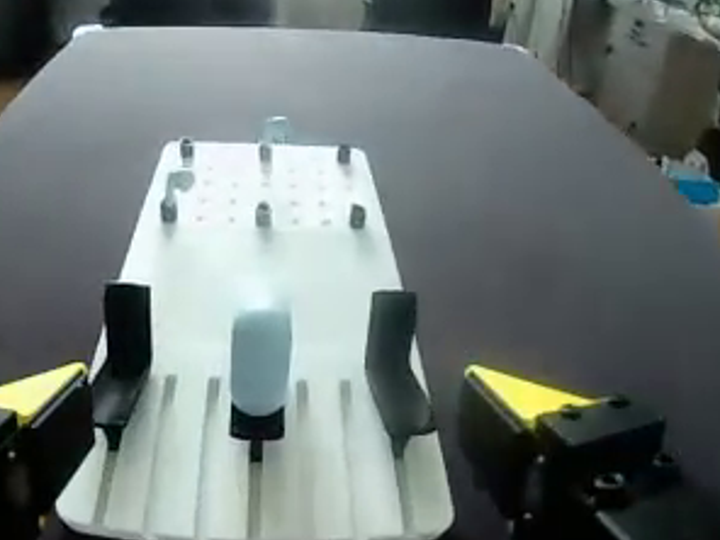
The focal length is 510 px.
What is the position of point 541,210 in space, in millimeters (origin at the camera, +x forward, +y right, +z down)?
(385, 144, -42)

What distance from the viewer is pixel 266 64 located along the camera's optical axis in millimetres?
548

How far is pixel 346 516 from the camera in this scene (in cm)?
18.8

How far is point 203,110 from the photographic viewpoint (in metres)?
0.44

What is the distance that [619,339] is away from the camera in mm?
290

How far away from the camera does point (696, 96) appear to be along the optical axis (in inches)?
57.96

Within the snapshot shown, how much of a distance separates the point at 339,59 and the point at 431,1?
1155mm

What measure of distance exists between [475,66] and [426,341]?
48.6 cm

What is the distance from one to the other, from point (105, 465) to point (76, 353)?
7.1cm

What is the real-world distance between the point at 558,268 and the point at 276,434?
23.0 centimetres

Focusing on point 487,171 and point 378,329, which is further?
point 487,171

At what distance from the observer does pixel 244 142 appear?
15.88 inches

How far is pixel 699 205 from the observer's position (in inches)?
52.93

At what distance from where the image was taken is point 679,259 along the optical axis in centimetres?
36.3

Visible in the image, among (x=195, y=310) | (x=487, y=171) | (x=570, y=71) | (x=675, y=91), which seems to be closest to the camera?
(x=195, y=310)

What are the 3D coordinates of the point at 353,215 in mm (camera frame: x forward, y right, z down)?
(321, -4, -34)

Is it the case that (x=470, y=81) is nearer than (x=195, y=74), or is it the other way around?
(x=195, y=74)

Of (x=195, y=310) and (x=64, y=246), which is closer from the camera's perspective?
(x=195, y=310)

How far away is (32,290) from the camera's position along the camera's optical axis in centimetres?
25.0

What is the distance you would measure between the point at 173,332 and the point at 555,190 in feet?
1.06

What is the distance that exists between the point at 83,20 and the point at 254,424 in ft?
8.66

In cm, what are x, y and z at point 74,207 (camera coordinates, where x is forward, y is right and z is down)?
(30.9, -19.4, -3.8)

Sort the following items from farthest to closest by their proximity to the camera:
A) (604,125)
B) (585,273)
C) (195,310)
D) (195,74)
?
(604,125)
(195,74)
(585,273)
(195,310)
